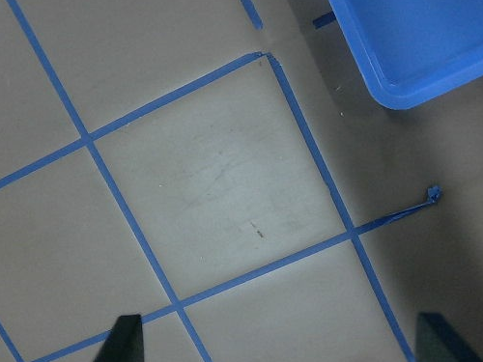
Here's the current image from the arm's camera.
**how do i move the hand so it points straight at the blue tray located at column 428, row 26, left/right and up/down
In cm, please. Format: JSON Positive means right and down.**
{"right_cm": 18.4, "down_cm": -16.5}

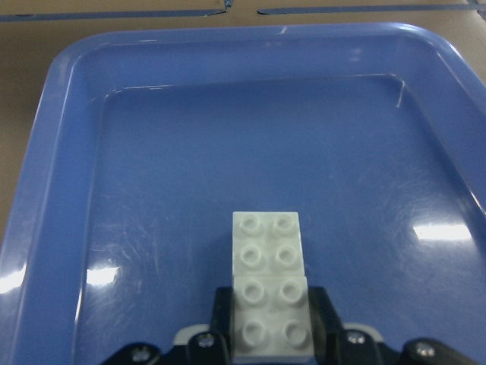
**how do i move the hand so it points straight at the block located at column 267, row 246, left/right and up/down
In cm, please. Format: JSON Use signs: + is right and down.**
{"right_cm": -0.2, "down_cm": -3.0}

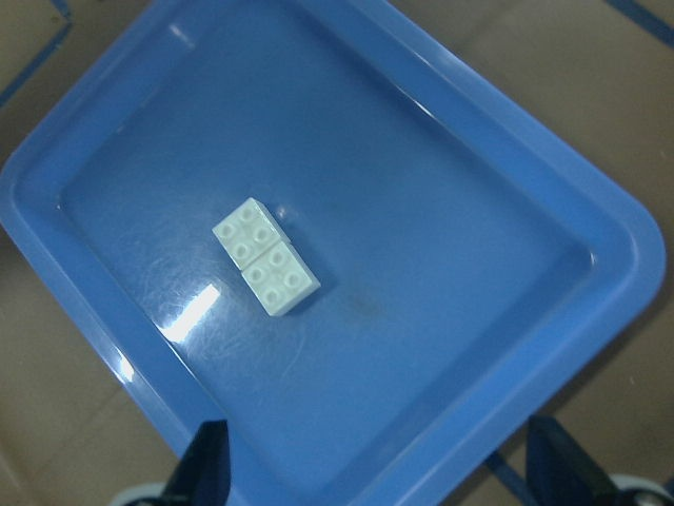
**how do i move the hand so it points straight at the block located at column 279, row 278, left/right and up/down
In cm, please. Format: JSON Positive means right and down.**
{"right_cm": -4.7, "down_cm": -3.2}

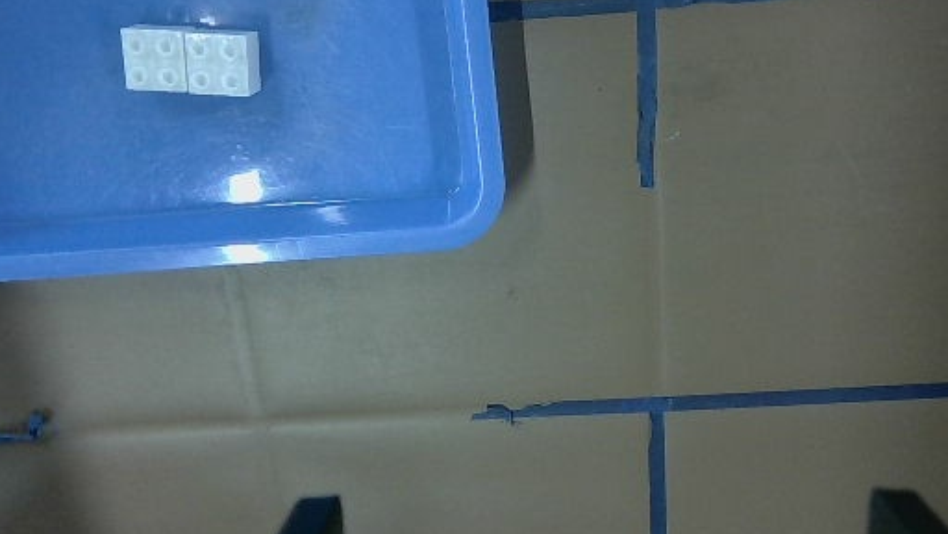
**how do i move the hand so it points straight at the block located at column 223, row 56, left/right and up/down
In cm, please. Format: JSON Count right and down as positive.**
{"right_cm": -17.7, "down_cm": -10.6}

